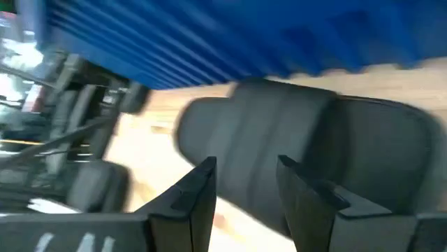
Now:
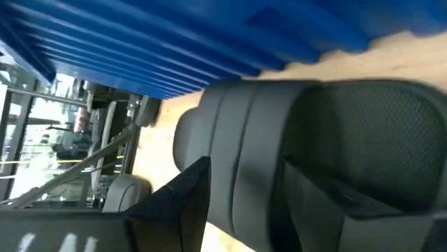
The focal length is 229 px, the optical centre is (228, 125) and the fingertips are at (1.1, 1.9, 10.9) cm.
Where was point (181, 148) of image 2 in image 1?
[187, 138]
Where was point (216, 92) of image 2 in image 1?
[246, 88]
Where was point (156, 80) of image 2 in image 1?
[159, 68]
